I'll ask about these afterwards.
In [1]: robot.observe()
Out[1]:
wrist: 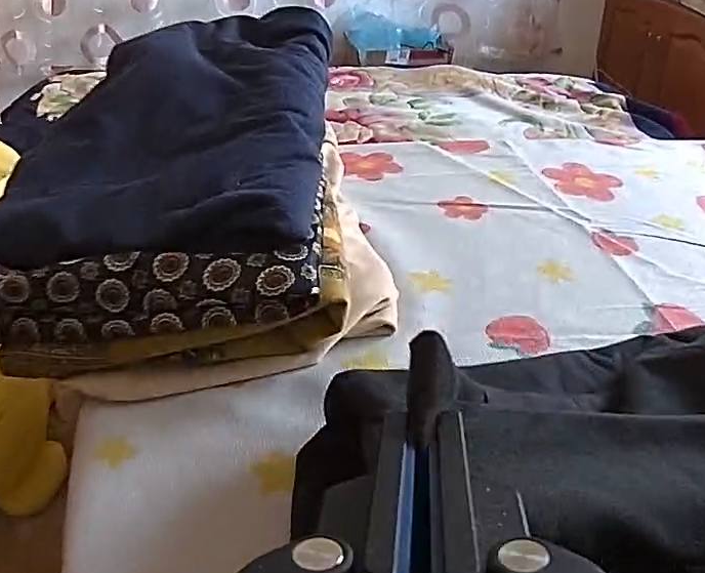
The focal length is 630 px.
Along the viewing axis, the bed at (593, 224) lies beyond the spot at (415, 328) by 10.3 centimetres.
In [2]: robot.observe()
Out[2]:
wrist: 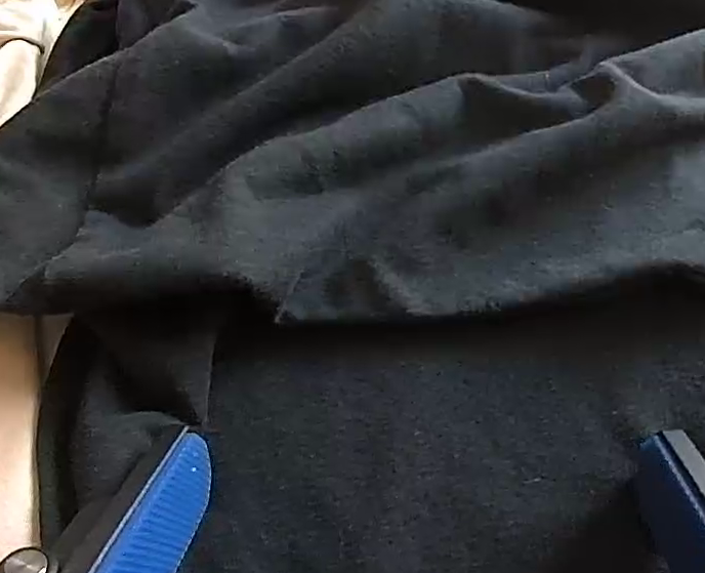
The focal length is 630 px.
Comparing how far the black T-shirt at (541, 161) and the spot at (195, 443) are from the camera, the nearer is the spot at (195, 443).
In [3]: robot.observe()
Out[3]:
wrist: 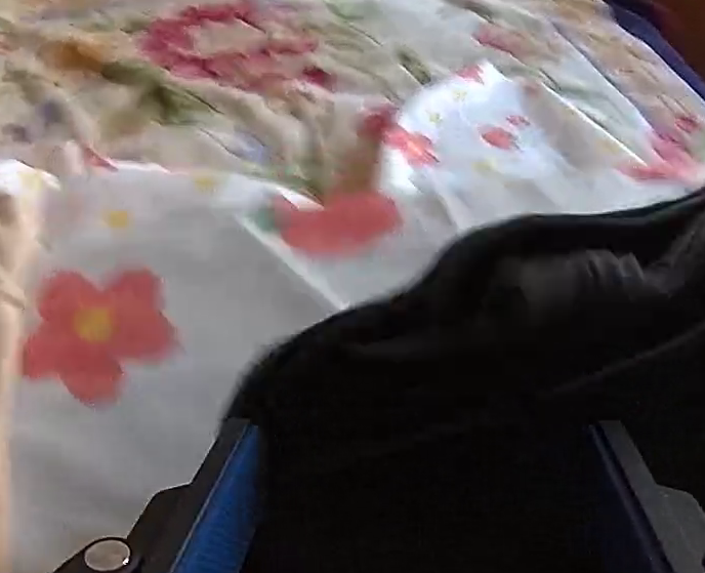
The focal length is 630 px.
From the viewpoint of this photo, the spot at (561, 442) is 12.5 centimetres away.
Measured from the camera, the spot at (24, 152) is 66.0 centimetres away.
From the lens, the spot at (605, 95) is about 83.8 centimetres away.
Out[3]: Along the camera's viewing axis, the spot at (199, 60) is 82.0 centimetres out.
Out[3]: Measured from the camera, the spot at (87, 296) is 20.6 centimetres away.
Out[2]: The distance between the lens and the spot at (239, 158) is 13.6 centimetres.
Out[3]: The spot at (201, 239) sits 22.8 centimetres from the camera.
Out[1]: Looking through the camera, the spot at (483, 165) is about 49.9 centimetres away.
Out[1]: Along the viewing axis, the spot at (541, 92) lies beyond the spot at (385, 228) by 107.8 centimetres.
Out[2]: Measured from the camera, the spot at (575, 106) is 14.2 centimetres away.
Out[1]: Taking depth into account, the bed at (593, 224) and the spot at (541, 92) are 119.0 centimetres apart.
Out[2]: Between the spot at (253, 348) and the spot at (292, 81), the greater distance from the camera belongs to the spot at (292, 81).
